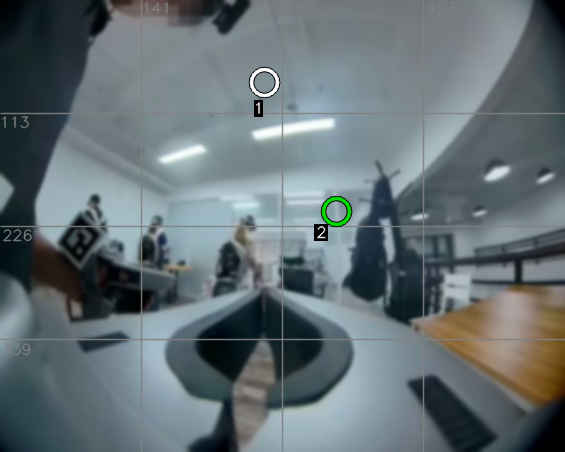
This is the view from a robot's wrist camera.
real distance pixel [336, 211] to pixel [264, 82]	2.58 meters
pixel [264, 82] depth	1.90 meters
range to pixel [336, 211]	2.79 meters
